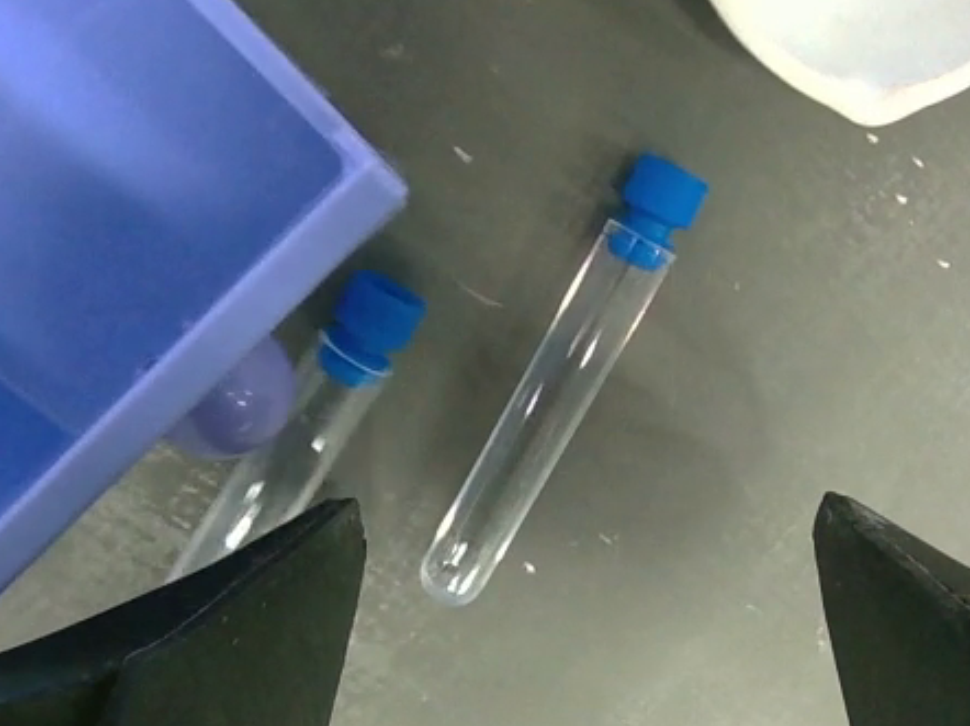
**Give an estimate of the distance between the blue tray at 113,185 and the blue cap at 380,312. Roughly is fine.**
~5 cm

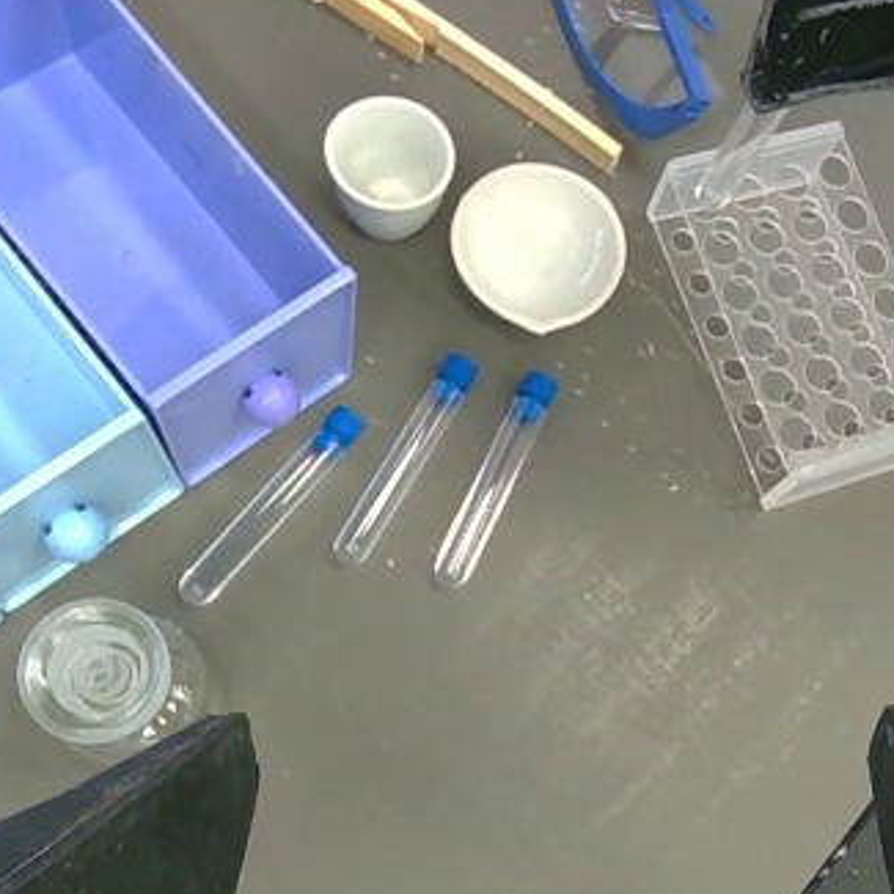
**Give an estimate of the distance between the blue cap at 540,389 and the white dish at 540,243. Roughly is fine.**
~6 cm

